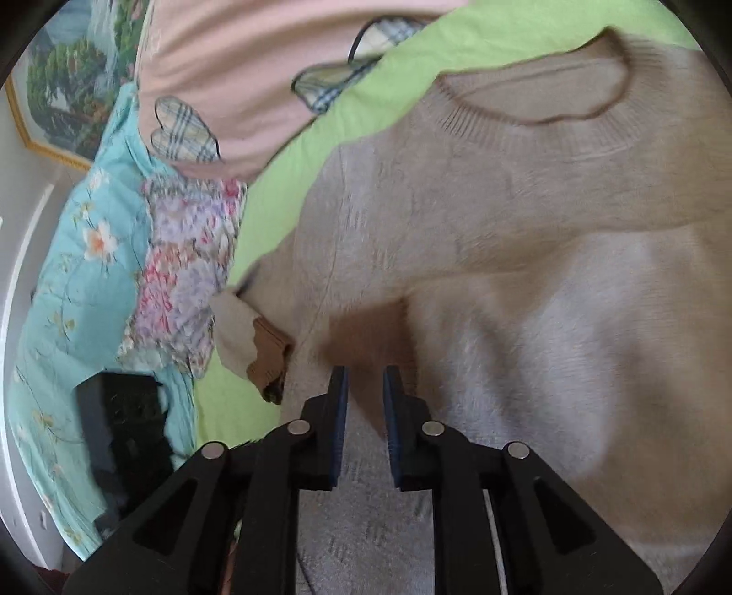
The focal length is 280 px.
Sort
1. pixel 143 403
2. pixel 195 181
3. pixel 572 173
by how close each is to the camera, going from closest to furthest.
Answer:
pixel 572 173, pixel 143 403, pixel 195 181

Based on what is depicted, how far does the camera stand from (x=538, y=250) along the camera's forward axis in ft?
0.367

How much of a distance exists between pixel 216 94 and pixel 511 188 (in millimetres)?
408

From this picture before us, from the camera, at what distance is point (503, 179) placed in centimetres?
12.8

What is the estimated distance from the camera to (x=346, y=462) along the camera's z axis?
16.7cm

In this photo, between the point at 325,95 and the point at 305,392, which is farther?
the point at 325,95

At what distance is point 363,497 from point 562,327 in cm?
14.7

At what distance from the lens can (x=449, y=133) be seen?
15.2 cm

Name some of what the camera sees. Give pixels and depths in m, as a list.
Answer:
- brown cuff (366, 332): 0.184 m

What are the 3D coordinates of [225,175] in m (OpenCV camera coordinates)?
(-0.283, -0.259, 0.485)

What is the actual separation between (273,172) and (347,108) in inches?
7.01

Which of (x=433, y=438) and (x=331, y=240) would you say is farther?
(x=331, y=240)

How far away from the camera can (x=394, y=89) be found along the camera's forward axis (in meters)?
0.213

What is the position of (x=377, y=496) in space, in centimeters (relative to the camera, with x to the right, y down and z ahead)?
(0.8, 11.6, 13.9)

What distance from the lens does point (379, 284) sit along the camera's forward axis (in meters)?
0.184

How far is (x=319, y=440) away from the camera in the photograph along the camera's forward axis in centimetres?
7.7

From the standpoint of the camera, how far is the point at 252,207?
1.500ft

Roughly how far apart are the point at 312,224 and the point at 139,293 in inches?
19.64
